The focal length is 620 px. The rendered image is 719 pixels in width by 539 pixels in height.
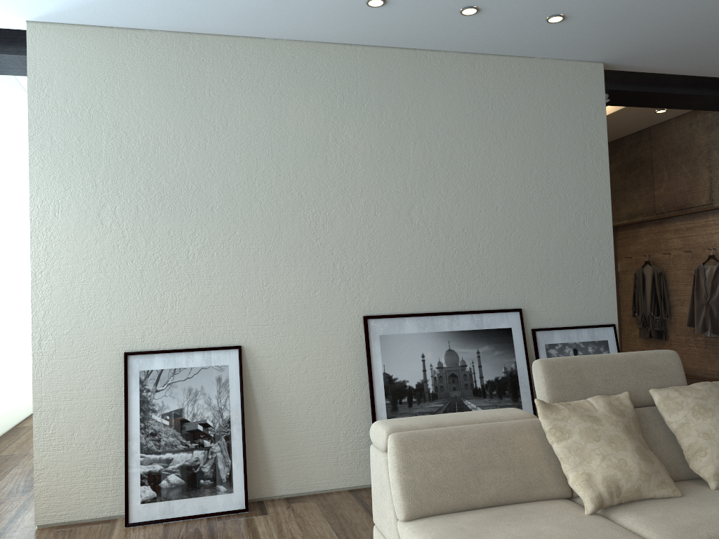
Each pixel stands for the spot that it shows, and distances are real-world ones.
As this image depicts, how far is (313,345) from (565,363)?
1.73m

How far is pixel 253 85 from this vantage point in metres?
4.07

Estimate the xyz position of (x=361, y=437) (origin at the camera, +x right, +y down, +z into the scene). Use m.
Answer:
(0.01, 1.12, 4.14)

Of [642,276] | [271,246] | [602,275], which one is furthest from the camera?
[642,276]

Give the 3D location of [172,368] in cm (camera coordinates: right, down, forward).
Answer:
(-115, 61, 382)

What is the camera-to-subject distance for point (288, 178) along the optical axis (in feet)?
13.5

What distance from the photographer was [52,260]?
3.70 metres

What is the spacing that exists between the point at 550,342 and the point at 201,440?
2504 millimetres

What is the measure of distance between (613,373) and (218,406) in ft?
7.48

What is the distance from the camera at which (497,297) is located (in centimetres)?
446

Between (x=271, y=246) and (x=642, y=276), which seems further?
(x=642, y=276)

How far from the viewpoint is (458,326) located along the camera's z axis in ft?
14.2

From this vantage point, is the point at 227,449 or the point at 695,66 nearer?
the point at 227,449

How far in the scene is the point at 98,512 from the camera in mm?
3698

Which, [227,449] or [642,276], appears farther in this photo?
[642,276]

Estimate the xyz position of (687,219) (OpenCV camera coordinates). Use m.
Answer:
(3.40, -0.52, 6.47)

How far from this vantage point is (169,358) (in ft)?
12.6

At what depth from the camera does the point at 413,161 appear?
4.34 m

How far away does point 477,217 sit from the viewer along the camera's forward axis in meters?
4.45

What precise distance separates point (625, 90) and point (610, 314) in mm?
1918

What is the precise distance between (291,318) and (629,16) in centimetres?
292

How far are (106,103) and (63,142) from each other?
13.8 inches

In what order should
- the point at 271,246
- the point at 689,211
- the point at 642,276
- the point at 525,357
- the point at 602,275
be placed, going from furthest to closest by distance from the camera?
the point at 642,276, the point at 689,211, the point at 602,275, the point at 525,357, the point at 271,246
